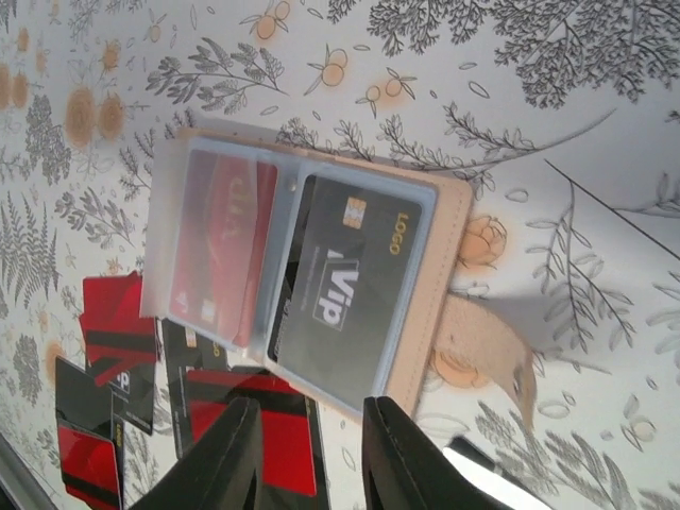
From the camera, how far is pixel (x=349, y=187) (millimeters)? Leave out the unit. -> 181
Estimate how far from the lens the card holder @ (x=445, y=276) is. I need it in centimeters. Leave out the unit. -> 16.5
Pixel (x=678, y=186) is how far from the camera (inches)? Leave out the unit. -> 5.2
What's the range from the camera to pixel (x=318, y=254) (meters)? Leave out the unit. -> 0.190
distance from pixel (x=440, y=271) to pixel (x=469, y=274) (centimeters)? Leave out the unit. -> 1.0
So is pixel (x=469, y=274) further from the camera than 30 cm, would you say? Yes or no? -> no
